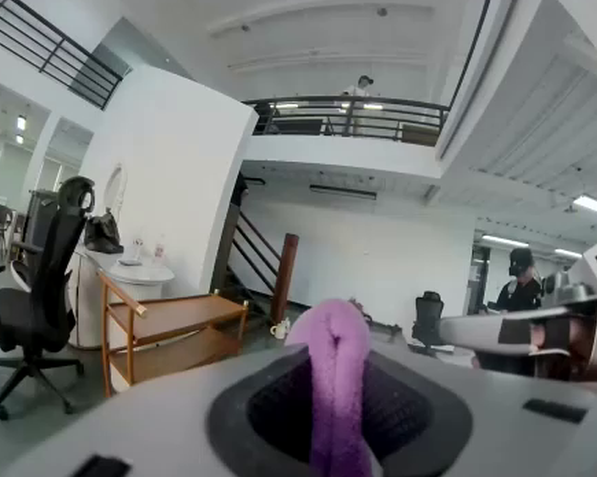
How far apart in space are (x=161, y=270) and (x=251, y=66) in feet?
20.780

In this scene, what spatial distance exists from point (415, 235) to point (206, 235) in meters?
3.230

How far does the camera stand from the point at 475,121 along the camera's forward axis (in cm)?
115.2

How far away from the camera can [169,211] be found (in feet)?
4.924

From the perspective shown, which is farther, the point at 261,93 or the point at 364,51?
the point at 261,93

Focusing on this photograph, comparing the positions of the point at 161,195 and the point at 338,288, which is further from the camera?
the point at 338,288

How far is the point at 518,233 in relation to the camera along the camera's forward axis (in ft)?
9.688

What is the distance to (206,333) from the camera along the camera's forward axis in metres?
1.175

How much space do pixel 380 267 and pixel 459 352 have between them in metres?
1.938

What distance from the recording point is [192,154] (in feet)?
5.023

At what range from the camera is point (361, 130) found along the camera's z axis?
9.240ft

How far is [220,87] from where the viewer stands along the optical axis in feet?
16.672

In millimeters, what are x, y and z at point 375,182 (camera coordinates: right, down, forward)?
(1307, -976, 3329)

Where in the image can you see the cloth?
(338, 414)

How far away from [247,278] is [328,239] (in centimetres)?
176.5

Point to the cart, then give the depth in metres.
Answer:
[165, 324], 0.694 metres

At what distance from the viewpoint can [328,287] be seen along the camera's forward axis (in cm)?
358.7

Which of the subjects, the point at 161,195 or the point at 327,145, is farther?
the point at 327,145

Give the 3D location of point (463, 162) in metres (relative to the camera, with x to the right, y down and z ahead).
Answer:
(1.705, -0.830, 1.685)
